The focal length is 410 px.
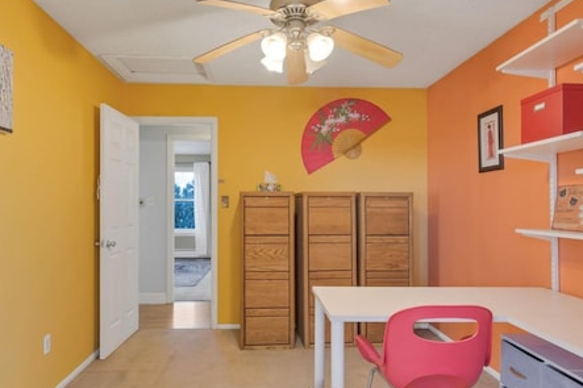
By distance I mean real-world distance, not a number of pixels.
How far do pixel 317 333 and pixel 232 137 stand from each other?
7.55 ft

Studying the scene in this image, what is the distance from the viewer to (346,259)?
3.53 meters

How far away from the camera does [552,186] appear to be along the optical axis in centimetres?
234

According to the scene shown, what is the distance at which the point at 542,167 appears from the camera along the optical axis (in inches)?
96.4

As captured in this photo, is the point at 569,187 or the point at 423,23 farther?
the point at 423,23

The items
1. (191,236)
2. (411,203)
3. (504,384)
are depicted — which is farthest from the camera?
(191,236)

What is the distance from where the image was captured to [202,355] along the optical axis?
3.24m

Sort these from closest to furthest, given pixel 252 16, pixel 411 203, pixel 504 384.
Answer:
pixel 504 384 < pixel 252 16 < pixel 411 203

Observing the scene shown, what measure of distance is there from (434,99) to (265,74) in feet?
5.39

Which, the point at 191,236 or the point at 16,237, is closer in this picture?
the point at 16,237

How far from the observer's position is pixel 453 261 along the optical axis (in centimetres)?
359

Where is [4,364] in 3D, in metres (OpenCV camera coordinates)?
(-1.45, 0.86, 1.99)

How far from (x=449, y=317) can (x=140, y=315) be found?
12.2 feet

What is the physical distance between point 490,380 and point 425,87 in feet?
8.72

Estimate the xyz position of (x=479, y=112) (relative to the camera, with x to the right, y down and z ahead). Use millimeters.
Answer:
(1423, -617, 3175)

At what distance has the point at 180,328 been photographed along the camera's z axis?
3.95 meters

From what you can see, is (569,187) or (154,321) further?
(154,321)

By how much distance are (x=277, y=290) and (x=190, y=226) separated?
226 inches

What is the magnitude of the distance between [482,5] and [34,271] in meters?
3.00

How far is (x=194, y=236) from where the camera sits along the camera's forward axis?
871 centimetres

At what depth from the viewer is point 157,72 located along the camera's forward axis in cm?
358

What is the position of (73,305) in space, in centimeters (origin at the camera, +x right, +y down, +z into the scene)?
(-152, 78, 277)

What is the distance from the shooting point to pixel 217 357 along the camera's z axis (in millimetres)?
3222
